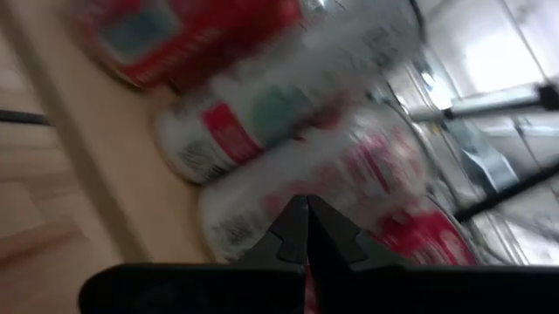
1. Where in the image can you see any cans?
(261,122)
